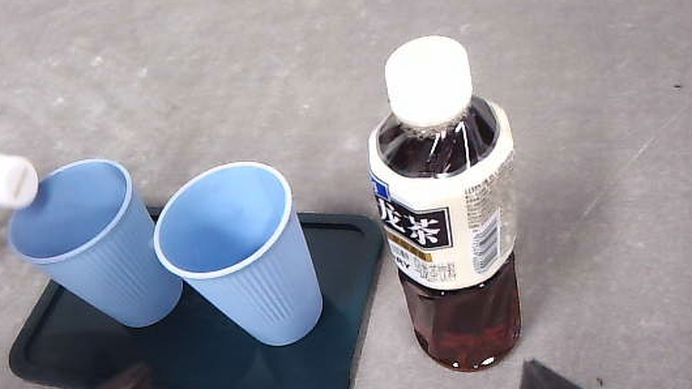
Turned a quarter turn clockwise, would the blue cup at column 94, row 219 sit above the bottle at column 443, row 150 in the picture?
Yes

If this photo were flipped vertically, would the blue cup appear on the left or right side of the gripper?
Left

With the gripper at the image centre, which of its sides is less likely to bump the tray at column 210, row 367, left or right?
Right

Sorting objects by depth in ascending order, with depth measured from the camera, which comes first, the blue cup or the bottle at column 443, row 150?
The bottle

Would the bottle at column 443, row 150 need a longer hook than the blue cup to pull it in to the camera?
No

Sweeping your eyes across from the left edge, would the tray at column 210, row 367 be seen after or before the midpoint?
Before

